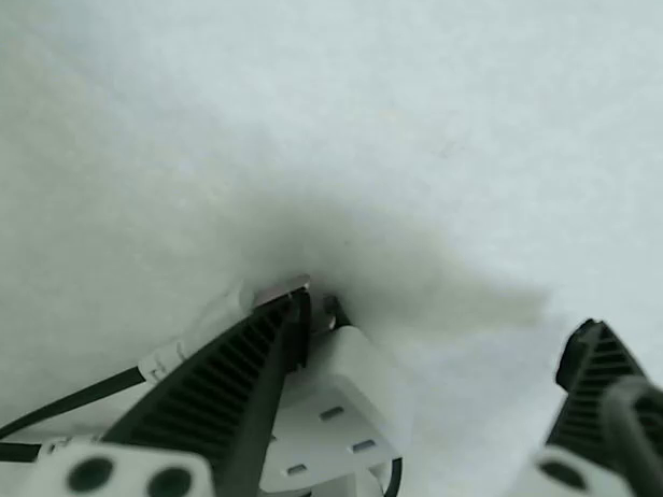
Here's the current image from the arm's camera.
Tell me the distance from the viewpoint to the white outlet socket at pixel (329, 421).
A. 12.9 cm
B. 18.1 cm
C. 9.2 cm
A
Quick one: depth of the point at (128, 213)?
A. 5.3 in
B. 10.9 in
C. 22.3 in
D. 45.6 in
A
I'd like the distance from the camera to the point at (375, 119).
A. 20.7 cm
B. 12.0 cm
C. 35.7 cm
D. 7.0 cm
B
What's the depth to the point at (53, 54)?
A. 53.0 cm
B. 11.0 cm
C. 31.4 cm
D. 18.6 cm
B
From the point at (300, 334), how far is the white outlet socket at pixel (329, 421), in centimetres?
2.4 cm
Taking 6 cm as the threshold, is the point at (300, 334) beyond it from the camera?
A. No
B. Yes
B
